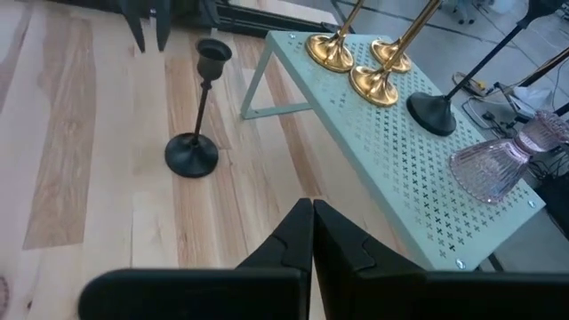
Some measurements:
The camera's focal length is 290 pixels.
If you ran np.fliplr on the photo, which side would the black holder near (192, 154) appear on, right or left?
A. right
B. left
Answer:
A.
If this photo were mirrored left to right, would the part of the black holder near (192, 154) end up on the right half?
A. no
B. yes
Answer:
B.
